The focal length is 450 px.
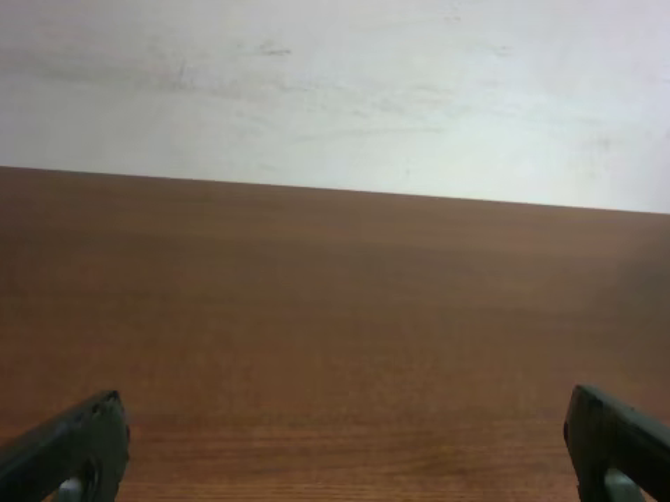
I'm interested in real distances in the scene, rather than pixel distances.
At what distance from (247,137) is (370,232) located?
0.21 meters

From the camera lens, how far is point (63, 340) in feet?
1.12

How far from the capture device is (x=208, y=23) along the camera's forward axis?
521 mm

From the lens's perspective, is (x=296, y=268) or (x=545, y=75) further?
(x=545, y=75)

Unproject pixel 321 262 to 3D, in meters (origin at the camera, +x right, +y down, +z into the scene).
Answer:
(-0.013, 0.012, 0.466)

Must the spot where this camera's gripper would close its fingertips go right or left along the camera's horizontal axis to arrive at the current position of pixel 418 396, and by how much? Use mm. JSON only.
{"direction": "right", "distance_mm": 57}

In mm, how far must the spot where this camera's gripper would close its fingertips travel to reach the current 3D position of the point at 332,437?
211

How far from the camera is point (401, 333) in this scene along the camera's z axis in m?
0.38

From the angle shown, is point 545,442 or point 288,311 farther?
point 288,311

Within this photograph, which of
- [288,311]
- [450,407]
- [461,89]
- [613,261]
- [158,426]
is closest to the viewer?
[158,426]

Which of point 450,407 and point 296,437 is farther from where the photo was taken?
point 450,407

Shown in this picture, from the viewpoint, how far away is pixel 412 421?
30.3 centimetres

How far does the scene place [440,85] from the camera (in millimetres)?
563

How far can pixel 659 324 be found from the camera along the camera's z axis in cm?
42.3

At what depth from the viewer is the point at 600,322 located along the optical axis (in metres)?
0.42

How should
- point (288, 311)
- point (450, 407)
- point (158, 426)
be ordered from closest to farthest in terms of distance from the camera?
point (158, 426) < point (450, 407) < point (288, 311)

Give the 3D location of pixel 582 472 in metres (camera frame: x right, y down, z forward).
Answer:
(0.049, 0.044, 0.087)

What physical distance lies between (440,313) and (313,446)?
0.595 ft

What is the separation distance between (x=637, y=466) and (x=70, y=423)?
95 millimetres

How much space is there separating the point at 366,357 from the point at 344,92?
0.35 meters

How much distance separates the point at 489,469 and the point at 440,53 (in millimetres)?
462

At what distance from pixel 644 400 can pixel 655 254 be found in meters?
0.29

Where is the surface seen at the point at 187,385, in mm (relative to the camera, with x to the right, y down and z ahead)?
(-101, 93, 315)

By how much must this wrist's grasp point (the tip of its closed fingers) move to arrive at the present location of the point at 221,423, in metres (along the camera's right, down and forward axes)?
(-0.075, 0.076, 0.196)

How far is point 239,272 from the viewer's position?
17.25 inches

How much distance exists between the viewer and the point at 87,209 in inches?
20.45

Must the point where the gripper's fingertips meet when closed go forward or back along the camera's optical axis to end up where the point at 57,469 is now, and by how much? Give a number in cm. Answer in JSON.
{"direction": "back", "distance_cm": 2.1}
